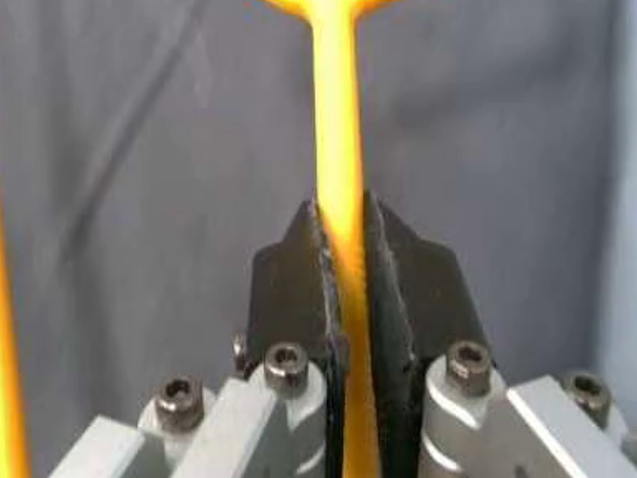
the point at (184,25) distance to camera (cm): 22.1
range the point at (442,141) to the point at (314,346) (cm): 13.3
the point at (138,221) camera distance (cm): 18.4
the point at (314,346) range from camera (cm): 9.3
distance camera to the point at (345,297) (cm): 12.6
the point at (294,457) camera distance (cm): 8.2
